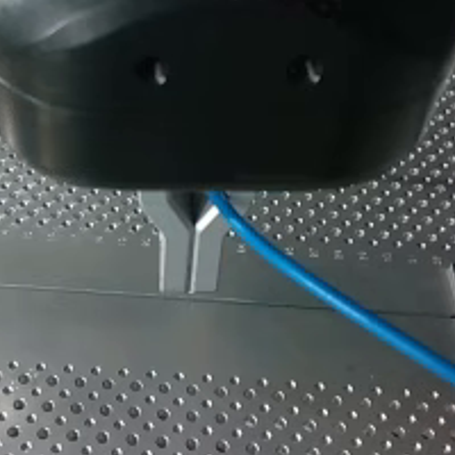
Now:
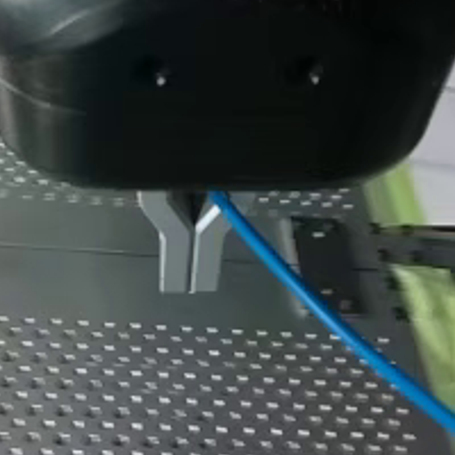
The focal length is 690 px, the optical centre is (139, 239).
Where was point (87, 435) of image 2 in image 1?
out of view
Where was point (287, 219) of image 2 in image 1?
[452, 267]
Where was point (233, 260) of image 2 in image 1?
[389, 312]
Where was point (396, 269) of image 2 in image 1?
out of view
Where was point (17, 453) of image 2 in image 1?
out of view
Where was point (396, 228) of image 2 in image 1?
out of view
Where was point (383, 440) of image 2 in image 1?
out of view
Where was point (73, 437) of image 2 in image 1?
out of view
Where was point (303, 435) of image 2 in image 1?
out of view
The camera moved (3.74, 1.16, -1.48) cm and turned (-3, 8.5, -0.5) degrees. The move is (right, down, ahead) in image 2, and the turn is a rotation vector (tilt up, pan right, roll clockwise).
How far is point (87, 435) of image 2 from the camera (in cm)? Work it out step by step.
In image 1: out of view, so can't triangulate
Depth ≈ 46.7 cm
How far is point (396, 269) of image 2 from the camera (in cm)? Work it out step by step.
In image 1: out of view, so can't triangulate
Depth ≈ 60.0 cm
